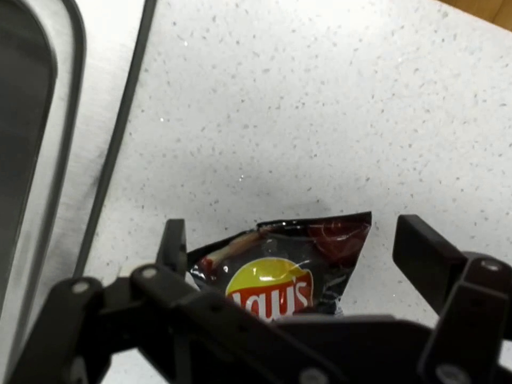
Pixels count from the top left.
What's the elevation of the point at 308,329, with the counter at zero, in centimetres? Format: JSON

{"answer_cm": 18.0}

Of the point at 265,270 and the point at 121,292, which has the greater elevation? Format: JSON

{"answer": "point at 121,292"}

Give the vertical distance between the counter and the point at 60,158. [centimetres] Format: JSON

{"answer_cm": 0.0}

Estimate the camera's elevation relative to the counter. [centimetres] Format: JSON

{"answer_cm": 25.6}

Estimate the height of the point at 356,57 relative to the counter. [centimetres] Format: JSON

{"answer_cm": 0.0}

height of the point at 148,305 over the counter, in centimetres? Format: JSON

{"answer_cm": 16.3}

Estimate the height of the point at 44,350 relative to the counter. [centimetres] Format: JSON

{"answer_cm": 18.6}

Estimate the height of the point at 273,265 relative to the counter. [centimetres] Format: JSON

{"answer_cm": 5.3}

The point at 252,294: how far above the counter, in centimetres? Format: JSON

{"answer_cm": 5.9}

